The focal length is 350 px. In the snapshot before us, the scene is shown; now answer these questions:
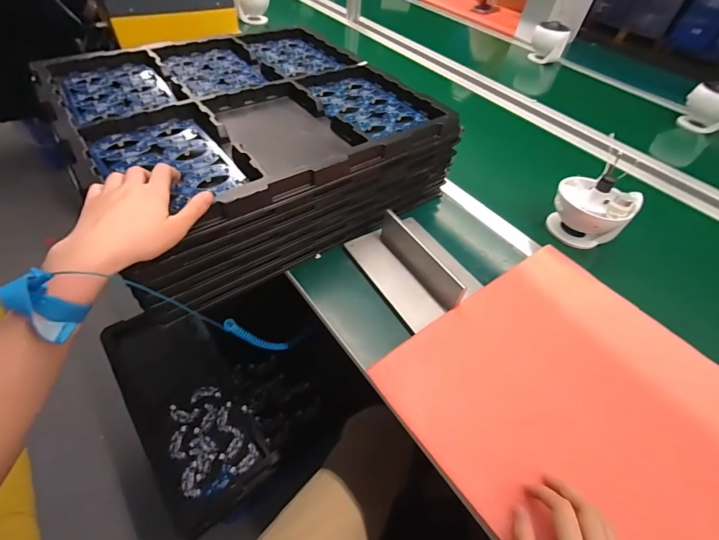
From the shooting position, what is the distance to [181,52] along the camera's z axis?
0.674 m

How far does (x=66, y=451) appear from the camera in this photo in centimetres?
98.0

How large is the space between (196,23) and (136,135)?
0.719 m

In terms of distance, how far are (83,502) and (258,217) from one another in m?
1.063

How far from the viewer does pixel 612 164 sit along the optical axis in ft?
1.998

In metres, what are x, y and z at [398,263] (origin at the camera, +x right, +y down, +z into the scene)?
(0.060, -0.011, 0.538)

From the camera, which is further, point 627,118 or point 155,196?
point 627,118

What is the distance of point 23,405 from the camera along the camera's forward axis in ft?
0.899

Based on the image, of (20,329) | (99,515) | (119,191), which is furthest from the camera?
(99,515)

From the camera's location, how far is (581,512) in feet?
1.008

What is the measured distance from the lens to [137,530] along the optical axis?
882 millimetres

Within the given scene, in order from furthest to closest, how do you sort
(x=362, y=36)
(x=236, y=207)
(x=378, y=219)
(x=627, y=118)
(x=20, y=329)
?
1. (x=362, y=36)
2. (x=627, y=118)
3. (x=378, y=219)
4. (x=236, y=207)
5. (x=20, y=329)

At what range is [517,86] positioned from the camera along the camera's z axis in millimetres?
1367

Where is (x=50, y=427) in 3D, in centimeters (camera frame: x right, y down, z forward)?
(-87.8, 44.8, 98.4)

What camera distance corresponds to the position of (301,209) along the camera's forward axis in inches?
18.36

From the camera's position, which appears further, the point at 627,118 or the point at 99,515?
the point at 627,118

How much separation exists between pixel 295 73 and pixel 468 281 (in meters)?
0.520

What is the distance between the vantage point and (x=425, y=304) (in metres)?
0.498

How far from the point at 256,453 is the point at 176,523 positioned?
17.0 cm

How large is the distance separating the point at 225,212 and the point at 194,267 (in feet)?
0.252

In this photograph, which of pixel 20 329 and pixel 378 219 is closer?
pixel 20 329

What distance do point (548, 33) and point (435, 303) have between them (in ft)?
4.081

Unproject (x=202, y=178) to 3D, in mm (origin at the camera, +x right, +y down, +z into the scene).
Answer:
(-201, -117, 444)
